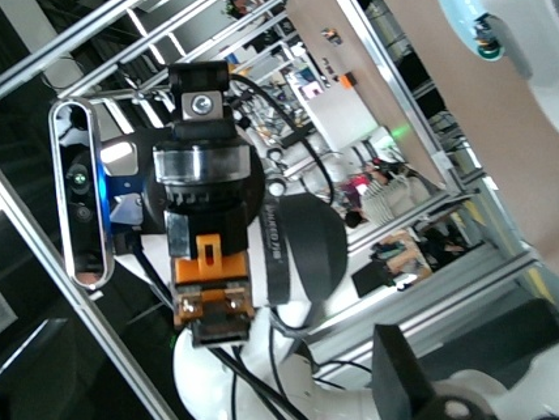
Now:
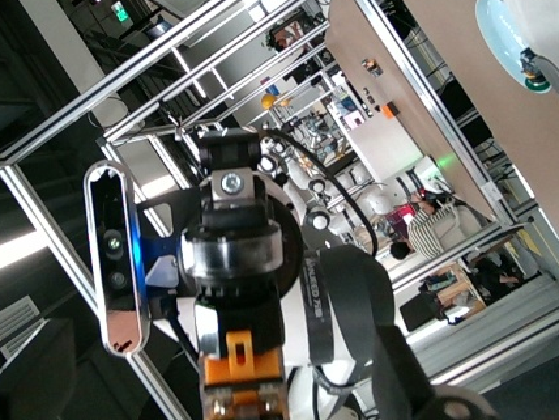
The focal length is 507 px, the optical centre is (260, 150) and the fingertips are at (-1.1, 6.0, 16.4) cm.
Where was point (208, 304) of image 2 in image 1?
[179, 210]
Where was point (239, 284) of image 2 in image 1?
[209, 190]
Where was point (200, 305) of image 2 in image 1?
[172, 212]
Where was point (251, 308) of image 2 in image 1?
[220, 212]
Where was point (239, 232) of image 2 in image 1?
[210, 141]
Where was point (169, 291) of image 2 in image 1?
[133, 227]
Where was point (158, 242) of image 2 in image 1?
[123, 180]
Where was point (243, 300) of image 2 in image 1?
[213, 206]
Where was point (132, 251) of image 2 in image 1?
[98, 187]
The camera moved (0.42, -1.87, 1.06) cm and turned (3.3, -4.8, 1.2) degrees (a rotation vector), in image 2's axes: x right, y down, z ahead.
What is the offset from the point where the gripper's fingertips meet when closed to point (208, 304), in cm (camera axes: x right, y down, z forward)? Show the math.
Same point in image 1: (179, 210)
Lens distortion: small
Without the rotation = (179, 210) rotated by (-3.3, 4.8, -1.2) degrees = (223, 240)
Disparity in y = 240 − 304 = -64 px
Pixels from centre = 240 − 150 = 90 px
Depth = (focal length × move down − pixels from centre × move ahead) / disparity = (507 × (-1.87) − 90 × 1.06) / (-64) = (-948.09 − 95.4) / (-64) = -1043.49 / (-64) = 16.3 cm
Right of the camera = (x − centre x) × depth / focal length = (208 − 260) × 16.3 / 507 = -1.7 cm
Down from the camera = (y − centre y) × depth / focal length = (304 − 150) × 16.3 / 507 = 5.0 cm
From the fingertips = (right, down, depth) − fingertips = (-1.7, 5.0, 16.3) − (-1.1, 6.0, 16.4) = (-0.6, -1.0, -0.1) cm
Between the fingers? maybe
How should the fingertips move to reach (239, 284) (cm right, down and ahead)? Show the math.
Same point in image 1: (209, 190)
Lens distortion: small
Without the rotation = (209, 190) rotated by (-3.3, 4.8, -1.2) degrees = (253, 220)
Disparity in y = 220 − 284 = -64 px
Pixels from centre = 220 − 150 = 70 px
Depth = (focal length × move down − pixels from centre × move ahead) / disparity = (507 × (-1.87) − 70 × 1.06) / (-64) = (-948.09 − 74.2) / (-64) = -1022.29 / (-64) = 16.0 cm
Right of the camera = (x − centre x) × depth / focal length = (239 − 260) × 16.0 / 507 = -0.7 cm
Down from the camera = (y − centre y) × depth / focal length = (284 − 150) × 16.0 / 507 = 4.2 cm
From the fingertips = (right, down, depth) − fingertips = (-0.7, 4.2, 16.0) − (-1.1, 6.0, 16.4) = (0.4, -1.8, -0.4) cm
Between the fingers? maybe
